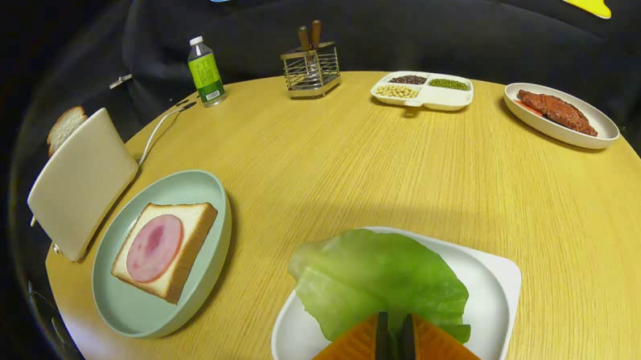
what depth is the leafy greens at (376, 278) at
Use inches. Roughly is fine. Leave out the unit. 6
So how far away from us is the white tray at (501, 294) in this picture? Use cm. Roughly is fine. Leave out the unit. 12
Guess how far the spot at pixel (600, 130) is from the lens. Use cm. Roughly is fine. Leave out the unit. 23
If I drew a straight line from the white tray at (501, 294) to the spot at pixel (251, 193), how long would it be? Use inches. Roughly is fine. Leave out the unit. 10
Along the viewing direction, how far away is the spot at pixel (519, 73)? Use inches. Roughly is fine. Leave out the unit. 18
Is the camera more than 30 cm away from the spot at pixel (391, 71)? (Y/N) Y
